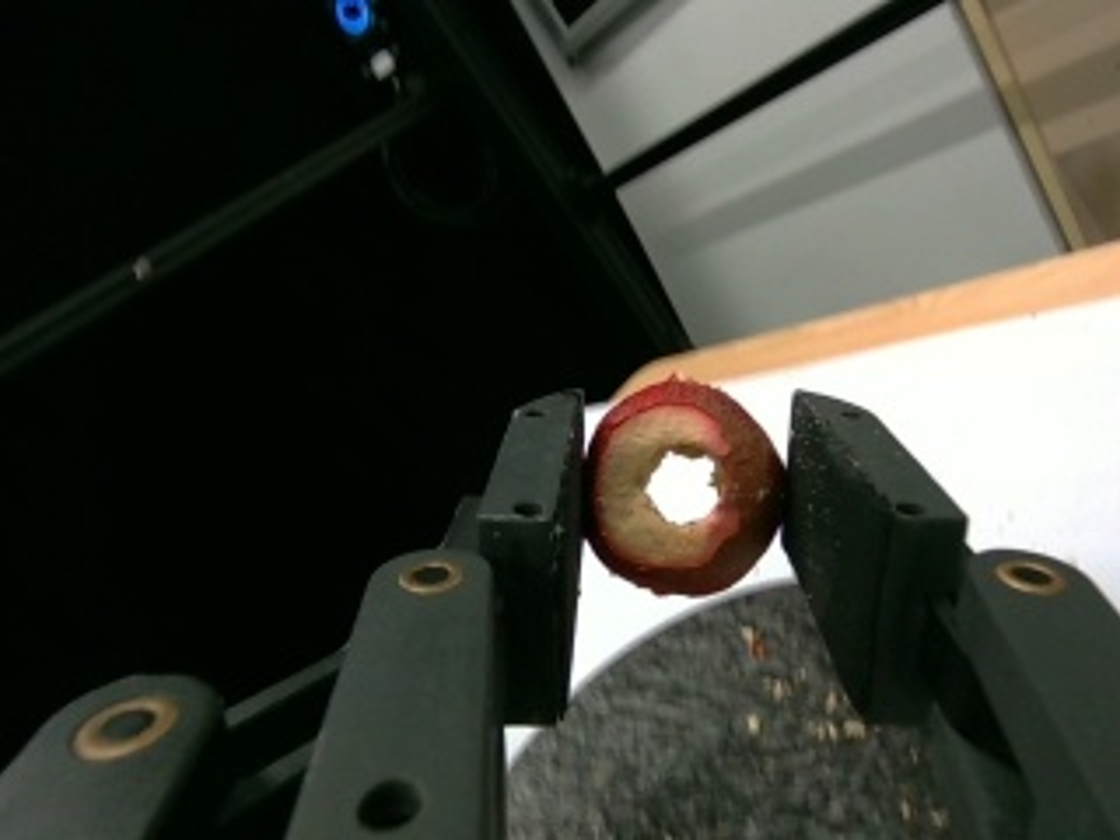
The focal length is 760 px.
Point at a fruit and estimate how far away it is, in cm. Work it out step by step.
Position in the image: (677, 414)
Opposite edges: (684, 379), (684, 593)
Size in the image = 593 - 379 = 214 px
Physical size ≈ 3.2 cm
Distance = focal length × physical size / size in the image = 760 × 3.2 / 214 = 11.4 cm
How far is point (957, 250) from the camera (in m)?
1.629
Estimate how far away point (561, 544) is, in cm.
8.2
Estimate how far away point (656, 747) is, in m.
0.268
